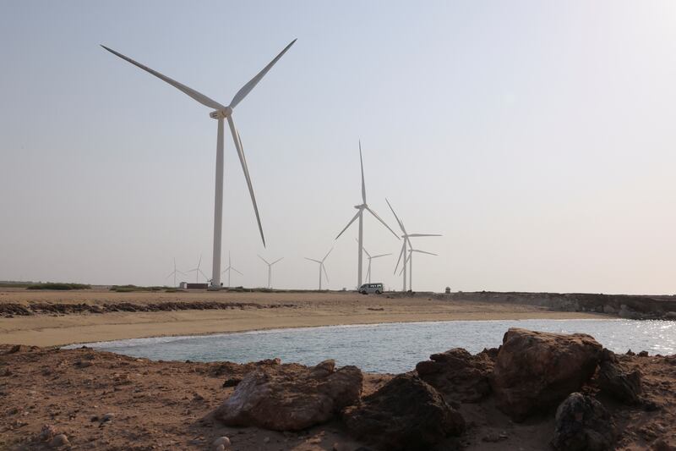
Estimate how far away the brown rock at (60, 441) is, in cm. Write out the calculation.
Opposite edges: (49, 443), (68, 438)
Actual size: about 28.2 cm
Apparent size = sqrt((68 - 49)^2 + (443 - 438)^2) = 20 px
Focal length: about 570 px
Depth = focal length * actual size / apparent size = 570 * 28.2 / 20 = 803.7 cm
